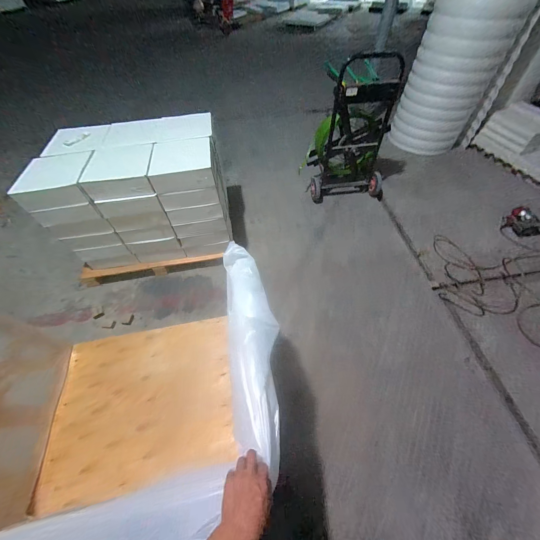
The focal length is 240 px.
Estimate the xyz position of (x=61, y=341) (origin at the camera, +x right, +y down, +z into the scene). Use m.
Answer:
(-1.221, 0.417, 1.420)

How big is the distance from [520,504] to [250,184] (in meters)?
2.639

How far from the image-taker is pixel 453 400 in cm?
133.9

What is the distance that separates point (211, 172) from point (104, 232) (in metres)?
0.946

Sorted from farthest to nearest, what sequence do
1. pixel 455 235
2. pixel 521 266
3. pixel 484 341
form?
1. pixel 455 235
2. pixel 521 266
3. pixel 484 341

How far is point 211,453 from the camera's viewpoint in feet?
3.561

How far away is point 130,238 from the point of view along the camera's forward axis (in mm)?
1513

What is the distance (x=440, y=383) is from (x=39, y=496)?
2.028 m

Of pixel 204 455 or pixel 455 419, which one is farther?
pixel 455 419

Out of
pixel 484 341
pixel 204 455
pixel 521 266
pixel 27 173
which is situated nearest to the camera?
pixel 204 455

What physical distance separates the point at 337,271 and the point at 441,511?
134.8cm

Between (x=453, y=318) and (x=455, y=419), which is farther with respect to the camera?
(x=453, y=318)

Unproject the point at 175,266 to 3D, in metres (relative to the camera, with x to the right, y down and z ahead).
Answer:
(-0.669, -0.025, 1.713)

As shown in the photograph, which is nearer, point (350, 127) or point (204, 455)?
point (204, 455)

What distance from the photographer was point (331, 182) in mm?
2229

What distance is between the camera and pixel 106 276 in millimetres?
1722

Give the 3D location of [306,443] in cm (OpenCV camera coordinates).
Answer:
(19.0, 90.3, 126.1)

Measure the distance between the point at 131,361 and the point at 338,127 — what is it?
7.139ft

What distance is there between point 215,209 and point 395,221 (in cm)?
150.0

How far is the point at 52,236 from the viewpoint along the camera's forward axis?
1.468m

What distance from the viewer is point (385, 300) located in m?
1.751

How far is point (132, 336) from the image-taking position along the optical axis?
140.7cm

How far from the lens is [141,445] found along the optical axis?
1169mm
